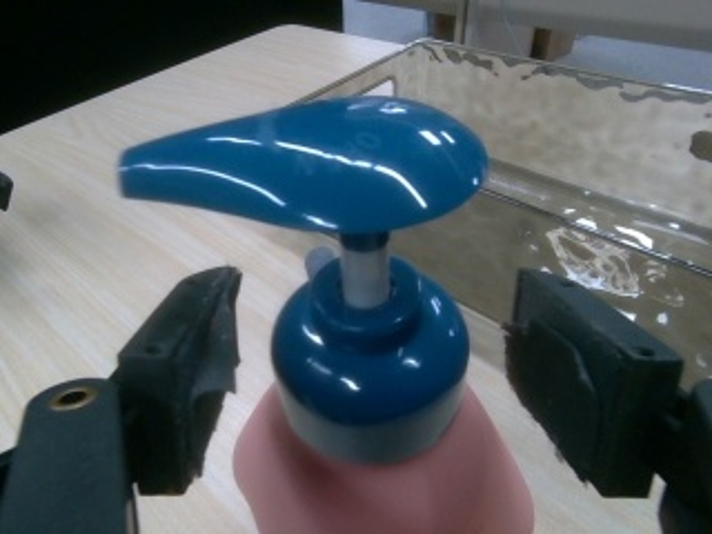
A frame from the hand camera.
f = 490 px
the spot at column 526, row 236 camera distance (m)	0.21
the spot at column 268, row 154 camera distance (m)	0.06
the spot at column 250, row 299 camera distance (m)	0.28
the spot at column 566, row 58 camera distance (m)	2.19
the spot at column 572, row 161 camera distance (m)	0.34
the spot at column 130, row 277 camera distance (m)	0.30
